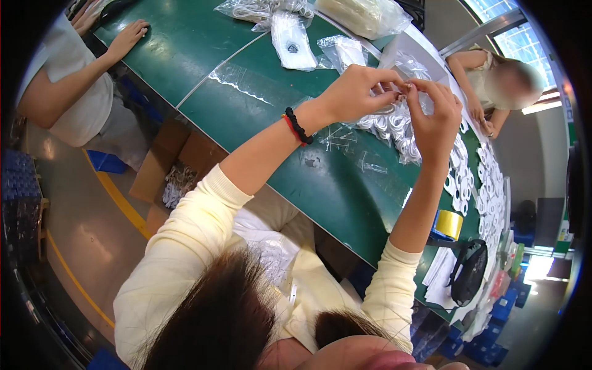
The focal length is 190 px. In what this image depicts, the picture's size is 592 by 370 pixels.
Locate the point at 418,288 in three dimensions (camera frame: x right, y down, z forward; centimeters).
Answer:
(37.4, 29.4, 41.5)

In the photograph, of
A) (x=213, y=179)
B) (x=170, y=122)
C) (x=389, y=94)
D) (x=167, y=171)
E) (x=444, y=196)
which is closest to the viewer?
(x=389, y=94)

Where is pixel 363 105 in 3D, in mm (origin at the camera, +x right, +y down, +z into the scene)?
(89, -107, 213)

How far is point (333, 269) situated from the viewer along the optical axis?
1.185 metres

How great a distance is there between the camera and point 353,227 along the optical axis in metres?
0.359

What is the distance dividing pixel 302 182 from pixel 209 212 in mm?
167

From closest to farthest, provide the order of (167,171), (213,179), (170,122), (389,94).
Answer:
(389,94) → (213,179) → (170,122) → (167,171)

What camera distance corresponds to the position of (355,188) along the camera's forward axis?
14.28 inches

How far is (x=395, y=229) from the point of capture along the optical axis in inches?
12.30

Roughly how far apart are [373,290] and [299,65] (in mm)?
460

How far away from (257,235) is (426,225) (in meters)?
0.390

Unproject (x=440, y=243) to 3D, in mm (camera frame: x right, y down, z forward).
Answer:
(428, 155, 410)

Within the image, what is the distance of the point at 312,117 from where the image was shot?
227 mm

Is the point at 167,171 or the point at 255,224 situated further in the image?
the point at 167,171

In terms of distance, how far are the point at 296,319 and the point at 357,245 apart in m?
0.201

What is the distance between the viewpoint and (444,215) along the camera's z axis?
1.097 feet

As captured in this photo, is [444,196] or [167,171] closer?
[444,196]

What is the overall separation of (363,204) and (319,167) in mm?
117

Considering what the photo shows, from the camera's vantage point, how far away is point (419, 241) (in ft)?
0.891

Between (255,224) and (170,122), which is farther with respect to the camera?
(170,122)

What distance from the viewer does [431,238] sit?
400mm

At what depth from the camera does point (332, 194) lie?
0.350m

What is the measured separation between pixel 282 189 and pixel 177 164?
0.819 m
